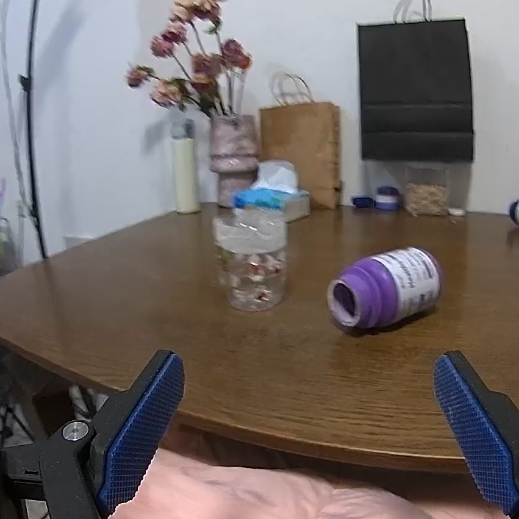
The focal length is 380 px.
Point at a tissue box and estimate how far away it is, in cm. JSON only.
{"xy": [292, 204], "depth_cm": 76.1}
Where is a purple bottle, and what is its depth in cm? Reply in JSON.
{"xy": [397, 283], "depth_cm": 30.4}
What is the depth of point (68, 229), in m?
1.331
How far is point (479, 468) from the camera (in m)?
0.074
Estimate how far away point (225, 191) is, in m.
0.938
